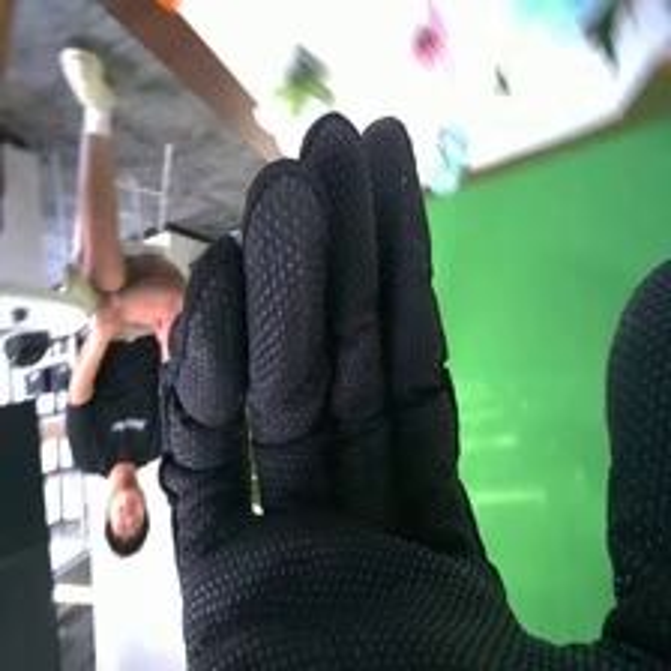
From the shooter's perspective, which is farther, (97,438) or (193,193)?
(193,193)

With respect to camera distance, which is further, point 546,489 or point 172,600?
point 172,600

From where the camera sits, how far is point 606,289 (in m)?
1.114

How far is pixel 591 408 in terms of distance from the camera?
3.726 feet

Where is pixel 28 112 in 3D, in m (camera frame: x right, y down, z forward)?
(-1.539, -0.617, 1.667)

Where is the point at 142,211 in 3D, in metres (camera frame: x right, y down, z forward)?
(-1.559, -0.545, 2.666)

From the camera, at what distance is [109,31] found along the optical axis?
1.430 m

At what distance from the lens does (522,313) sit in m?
1.183

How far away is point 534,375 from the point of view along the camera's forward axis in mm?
1178

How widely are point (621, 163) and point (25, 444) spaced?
1.613 m

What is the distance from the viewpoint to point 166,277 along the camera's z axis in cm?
173.0

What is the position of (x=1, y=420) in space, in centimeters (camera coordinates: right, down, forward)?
(-59.0, 8.6, 58.8)

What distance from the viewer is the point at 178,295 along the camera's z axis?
1745 mm

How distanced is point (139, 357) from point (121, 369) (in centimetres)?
9.4

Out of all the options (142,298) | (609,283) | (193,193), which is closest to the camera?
(609,283)

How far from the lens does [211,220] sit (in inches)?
123.02

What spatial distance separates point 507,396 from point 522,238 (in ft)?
1.045

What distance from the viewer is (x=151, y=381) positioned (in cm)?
194.1

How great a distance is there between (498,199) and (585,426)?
52.6 cm

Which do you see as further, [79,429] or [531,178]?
[79,429]

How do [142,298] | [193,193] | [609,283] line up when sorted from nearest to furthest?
1. [609,283]
2. [142,298]
3. [193,193]

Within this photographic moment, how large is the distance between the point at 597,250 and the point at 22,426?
1.541 meters

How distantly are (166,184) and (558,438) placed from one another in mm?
2483
